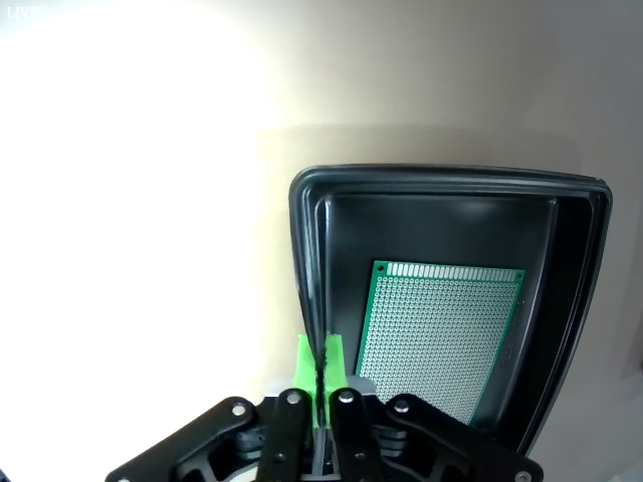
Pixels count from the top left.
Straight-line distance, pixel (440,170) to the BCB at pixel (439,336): 8 cm.
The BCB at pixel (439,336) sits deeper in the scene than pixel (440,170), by 4 cm.
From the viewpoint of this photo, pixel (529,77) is 14 cm away.
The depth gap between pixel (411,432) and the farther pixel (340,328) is 6 cm.
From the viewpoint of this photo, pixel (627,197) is 16 cm away.
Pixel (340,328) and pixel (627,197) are 19 cm apart.
